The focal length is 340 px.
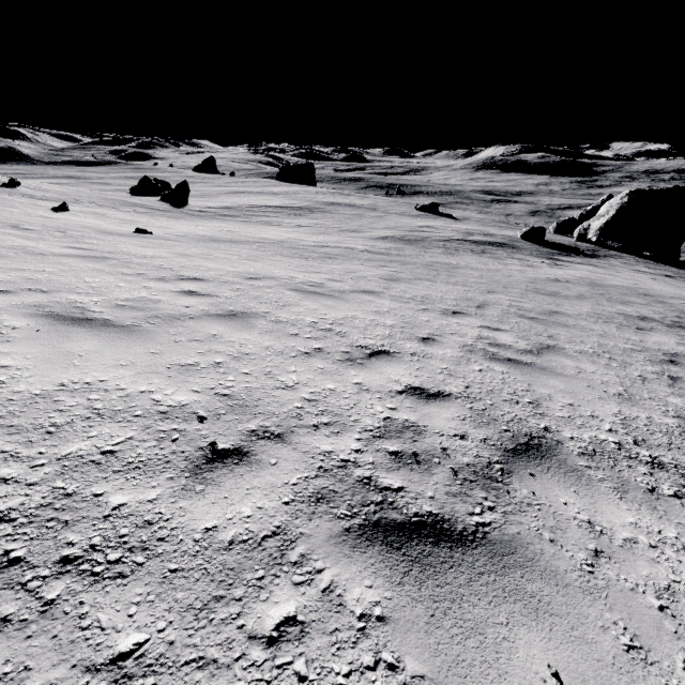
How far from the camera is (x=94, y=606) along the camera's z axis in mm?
1406

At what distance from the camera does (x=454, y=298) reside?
31.8ft

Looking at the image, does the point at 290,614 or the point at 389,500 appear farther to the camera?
the point at 389,500

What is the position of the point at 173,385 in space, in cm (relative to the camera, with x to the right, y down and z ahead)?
(-150, 39, 304)

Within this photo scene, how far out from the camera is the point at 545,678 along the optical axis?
153 cm

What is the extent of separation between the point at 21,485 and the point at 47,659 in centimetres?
95

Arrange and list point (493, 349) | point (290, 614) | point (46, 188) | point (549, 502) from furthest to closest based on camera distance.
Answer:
point (46, 188) → point (493, 349) → point (549, 502) → point (290, 614)

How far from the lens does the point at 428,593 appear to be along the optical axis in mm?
1762

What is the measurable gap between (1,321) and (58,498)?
9.06ft

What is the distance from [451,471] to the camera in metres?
2.75

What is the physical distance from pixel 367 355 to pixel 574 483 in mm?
2581

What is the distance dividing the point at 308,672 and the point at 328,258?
13013 millimetres

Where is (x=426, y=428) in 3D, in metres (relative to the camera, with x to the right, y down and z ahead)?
(0.80, 0.82, 3.26)

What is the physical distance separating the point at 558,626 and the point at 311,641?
4.20ft

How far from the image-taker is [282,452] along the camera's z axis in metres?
2.53

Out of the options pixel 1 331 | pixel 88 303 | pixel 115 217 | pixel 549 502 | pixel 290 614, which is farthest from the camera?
pixel 115 217

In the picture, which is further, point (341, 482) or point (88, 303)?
point (88, 303)

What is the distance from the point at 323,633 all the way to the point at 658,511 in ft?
9.69

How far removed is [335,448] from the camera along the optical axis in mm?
2703

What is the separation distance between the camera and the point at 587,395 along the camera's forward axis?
4809 millimetres

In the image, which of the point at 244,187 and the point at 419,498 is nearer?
the point at 419,498

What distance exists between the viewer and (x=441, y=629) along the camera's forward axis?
5.30ft

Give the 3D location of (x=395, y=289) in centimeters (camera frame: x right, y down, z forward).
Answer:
(147, -147, 952)
